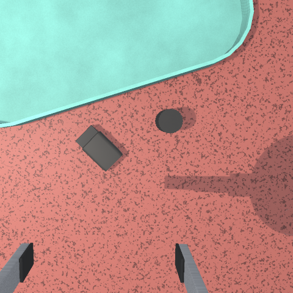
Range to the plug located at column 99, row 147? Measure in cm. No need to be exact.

29

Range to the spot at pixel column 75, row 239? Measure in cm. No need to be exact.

31

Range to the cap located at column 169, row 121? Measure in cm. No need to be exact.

27

